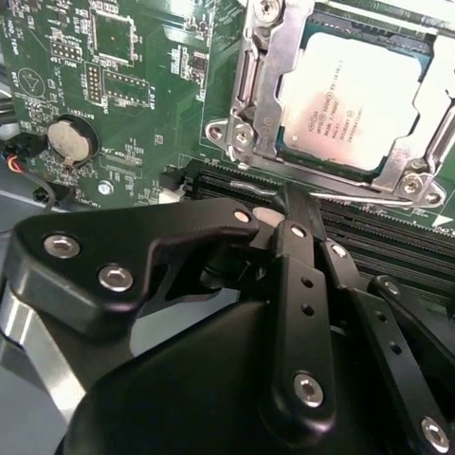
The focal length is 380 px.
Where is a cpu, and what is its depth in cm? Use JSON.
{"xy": [346, 100], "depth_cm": 13.3}
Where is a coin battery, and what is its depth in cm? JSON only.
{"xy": [72, 141], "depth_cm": 16.9}
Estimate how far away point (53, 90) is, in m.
0.163
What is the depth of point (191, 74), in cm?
14.6
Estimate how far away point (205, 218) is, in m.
0.104
